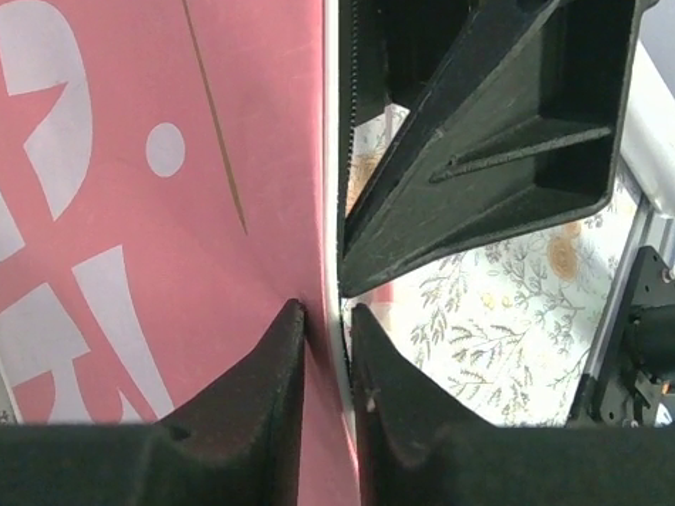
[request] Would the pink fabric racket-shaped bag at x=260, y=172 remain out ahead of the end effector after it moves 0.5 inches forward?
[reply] Yes
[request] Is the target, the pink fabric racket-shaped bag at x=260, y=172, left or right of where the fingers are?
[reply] Left
